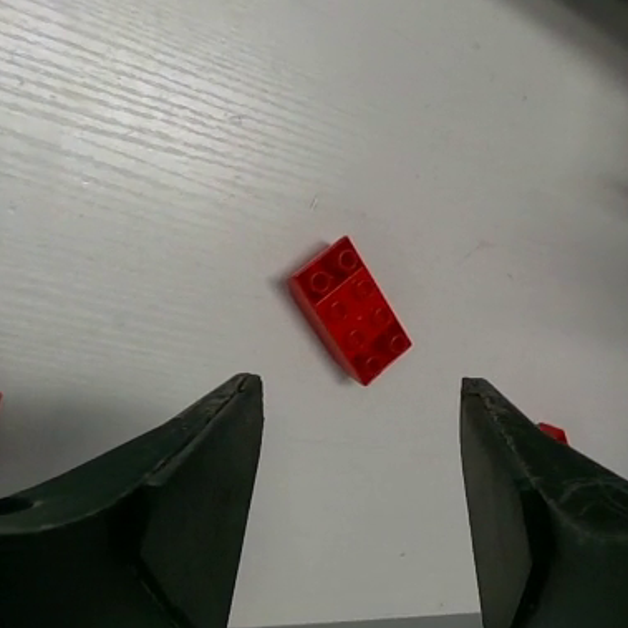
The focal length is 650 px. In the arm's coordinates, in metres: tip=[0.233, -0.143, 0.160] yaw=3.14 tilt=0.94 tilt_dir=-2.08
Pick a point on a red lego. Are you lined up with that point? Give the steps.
Red lego: pixel (337, 294)
Spot straight below the gripper: (174, 328)
Error right in the picture ~ 0.065 m
Error up in the picture ~ 0.013 m
Picture right, in the arm's axes = (cos(yaw), sin(yaw)) = (cos(3.14), sin(3.14)) = (-1.000, 0.002)
Picture up, in the arm's axes = (-sin(yaw), cos(yaw)) = (-0.002, -1.000)
Move = error right * picture right + error up * picture up = 0.065 * (-1.000, 0.002) + 0.013 * (-0.002, -1.000) = (-0.065, -0.013) m
Goal = tip + move = (0.233, -0.143) + (-0.065, -0.013) = (0.168, -0.156) m
Distance to move = sqrt((-0.065)**2 + (-0.013)**2) = 0.066 m
Lined up (within 0.02 m)? 0.066 >= 0.02, so no
